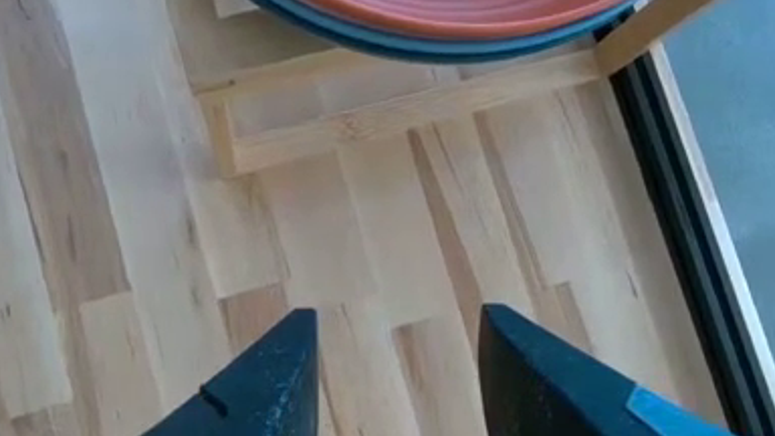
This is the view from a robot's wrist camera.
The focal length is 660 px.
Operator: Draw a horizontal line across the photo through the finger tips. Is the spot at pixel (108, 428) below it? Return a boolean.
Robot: true
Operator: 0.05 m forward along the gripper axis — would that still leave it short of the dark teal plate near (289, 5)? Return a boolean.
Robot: true
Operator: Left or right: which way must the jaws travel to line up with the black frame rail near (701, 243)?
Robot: right
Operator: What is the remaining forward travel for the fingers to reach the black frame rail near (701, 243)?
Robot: 274 mm
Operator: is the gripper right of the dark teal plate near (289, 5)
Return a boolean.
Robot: true
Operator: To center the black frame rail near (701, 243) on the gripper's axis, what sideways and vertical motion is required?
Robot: 210 mm to the right; 95 mm down
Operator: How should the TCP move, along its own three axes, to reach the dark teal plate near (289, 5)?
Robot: 25 mm to the left; 49 mm up; 95 mm forward
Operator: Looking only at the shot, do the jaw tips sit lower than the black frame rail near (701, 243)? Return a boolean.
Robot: true
